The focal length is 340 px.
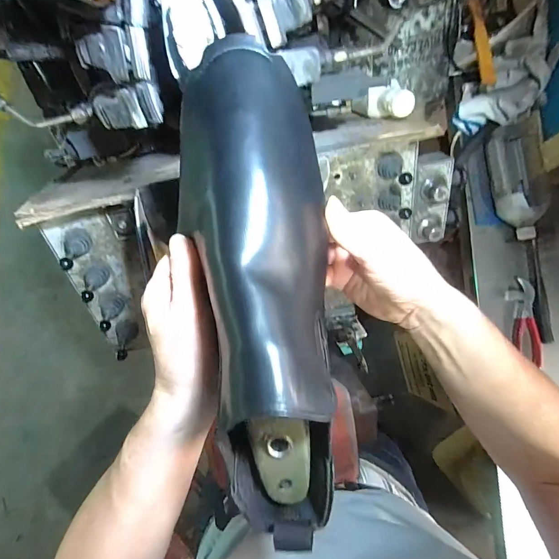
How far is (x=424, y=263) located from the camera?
0.917 ft

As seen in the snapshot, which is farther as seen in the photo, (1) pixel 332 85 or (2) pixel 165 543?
(1) pixel 332 85

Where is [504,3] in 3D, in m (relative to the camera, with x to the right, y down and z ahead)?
(0.500, -0.614, 0.771)

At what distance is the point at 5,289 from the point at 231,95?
1.76 m

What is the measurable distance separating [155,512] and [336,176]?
539 mm

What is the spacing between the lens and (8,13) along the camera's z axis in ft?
1.73

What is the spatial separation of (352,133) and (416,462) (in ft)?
4.68

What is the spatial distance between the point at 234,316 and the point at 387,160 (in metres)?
0.51

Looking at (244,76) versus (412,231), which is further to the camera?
(412,231)

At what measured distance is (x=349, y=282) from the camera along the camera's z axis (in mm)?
310

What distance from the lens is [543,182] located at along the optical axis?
70.6 cm

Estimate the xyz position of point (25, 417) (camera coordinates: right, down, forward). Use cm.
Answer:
(-114.9, 62.2, 152.5)

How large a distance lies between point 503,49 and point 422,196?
339 mm

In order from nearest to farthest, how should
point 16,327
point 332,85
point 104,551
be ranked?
point 104,551, point 332,85, point 16,327

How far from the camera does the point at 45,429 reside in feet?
5.09

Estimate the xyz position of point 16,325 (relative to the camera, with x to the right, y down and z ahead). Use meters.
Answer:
(-1.181, 0.207, 1.519)

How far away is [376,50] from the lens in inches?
16.62

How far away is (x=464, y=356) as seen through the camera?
0.29 meters

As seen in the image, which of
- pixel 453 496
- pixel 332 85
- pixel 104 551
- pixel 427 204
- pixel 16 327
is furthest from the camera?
pixel 16 327

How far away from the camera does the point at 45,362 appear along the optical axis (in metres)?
1.56

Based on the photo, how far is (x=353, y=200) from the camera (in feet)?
2.08

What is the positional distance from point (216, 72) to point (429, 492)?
169.5 cm
